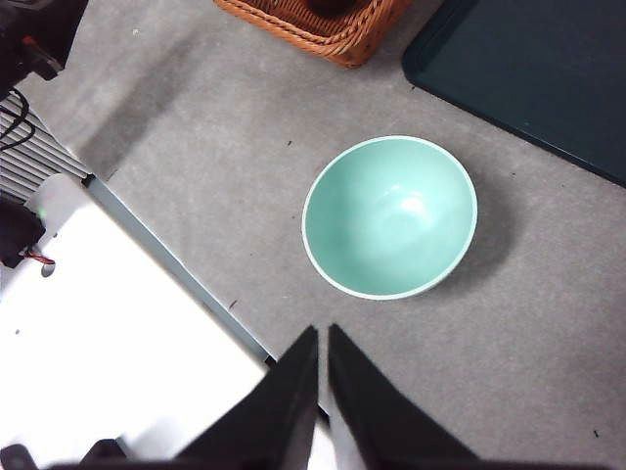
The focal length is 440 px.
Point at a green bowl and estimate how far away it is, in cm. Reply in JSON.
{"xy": [389, 214], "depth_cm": 35.6}
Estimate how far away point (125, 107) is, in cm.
51.3
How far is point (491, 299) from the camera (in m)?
0.311
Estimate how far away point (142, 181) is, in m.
0.464
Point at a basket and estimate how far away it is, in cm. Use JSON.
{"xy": [346, 38], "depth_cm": 35.6}
